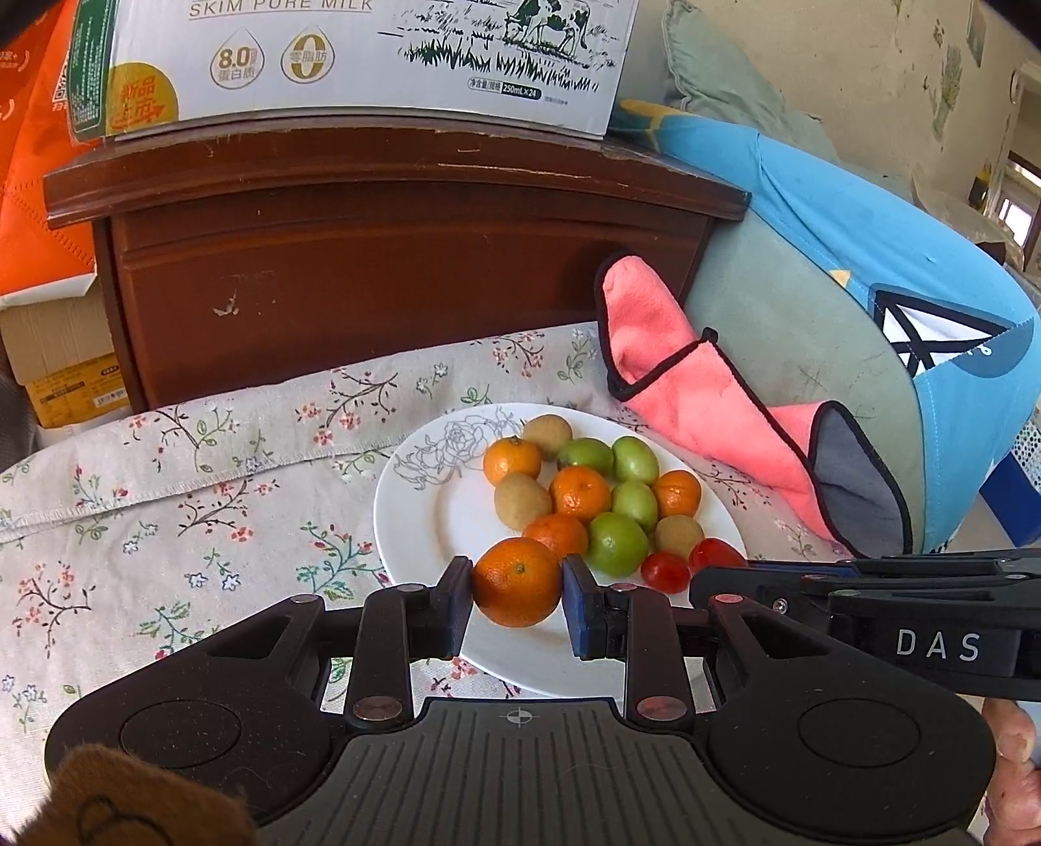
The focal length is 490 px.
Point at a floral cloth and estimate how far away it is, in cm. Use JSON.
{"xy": [153, 530], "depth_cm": 19.6}
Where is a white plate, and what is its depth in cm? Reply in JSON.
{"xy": [435, 509], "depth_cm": 24.1}
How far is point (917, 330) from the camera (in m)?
0.253
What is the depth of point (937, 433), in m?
0.252
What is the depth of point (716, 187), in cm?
31.8
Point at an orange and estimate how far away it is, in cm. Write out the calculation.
Position in the image: (518, 583)
Endpoints: (516, 537), (516, 627)
Apparent size = 627 - 537 = 90 px
Actual size: about 2.8 cm
Distance from the camera = focal length * actual size / apparent size = 490 * 2.8 / 90 = 15.2 cm
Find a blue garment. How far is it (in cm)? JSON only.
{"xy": [894, 256], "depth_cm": 25.4}
